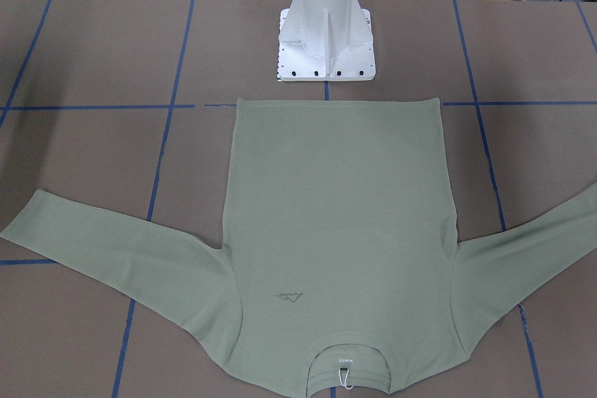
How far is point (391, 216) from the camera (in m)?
0.858
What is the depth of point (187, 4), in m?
1.127
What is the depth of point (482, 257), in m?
0.830
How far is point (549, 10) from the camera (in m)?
1.192
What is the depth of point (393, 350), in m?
0.751
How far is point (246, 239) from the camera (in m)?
0.835
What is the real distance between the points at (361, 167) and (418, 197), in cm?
15.2
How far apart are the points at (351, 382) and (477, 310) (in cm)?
29.1
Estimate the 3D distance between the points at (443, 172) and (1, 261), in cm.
97.6
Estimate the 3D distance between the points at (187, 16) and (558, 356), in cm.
128.1
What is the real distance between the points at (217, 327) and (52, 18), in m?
1.010
